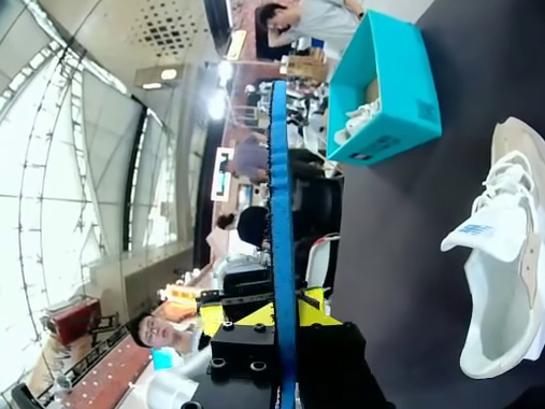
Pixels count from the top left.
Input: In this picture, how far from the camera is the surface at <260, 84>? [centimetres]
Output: around 408.2 cm
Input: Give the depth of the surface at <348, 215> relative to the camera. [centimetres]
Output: around 82.0 cm
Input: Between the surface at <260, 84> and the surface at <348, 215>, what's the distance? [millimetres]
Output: around 4112 mm
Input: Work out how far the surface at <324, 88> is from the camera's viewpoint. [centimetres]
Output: around 403.7 cm
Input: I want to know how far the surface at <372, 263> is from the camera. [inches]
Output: around 23.0 in
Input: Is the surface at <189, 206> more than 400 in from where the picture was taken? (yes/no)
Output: no
